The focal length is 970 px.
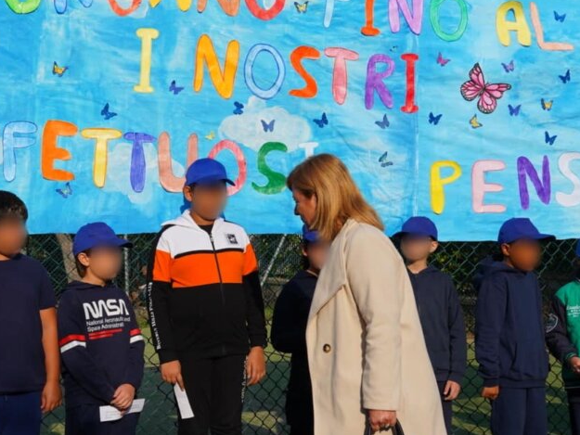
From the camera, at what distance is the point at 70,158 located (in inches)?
180

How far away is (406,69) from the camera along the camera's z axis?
5.40 m

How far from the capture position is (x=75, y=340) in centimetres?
431

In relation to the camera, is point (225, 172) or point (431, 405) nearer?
point (431, 405)

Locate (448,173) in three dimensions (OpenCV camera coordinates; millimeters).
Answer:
(889, -247, 5510)

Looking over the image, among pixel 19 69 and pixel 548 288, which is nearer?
pixel 19 69

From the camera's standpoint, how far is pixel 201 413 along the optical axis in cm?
447

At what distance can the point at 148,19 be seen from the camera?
475 centimetres

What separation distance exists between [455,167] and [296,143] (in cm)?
100

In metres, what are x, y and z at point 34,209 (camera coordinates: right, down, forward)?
(-1.20, -0.04, 4.50)

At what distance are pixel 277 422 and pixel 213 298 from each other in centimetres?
275

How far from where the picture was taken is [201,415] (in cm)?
447

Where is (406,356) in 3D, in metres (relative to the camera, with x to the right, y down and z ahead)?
(0.41, 0.49, 3.45)

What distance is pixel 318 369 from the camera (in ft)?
11.5

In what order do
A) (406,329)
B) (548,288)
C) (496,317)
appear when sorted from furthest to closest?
(548,288) > (496,317) > (406,329)

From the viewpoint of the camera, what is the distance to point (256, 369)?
459cm

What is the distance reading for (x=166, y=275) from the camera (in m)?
4.46

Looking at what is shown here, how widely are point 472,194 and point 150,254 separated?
6.48 ft

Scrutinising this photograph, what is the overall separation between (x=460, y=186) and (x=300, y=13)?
1353 millimetres

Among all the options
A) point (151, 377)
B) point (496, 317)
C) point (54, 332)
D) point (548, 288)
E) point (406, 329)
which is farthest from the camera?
point (548, 288)

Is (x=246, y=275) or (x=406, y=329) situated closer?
(x=406, y=329)

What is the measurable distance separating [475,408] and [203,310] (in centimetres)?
419

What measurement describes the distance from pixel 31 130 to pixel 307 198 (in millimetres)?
1621
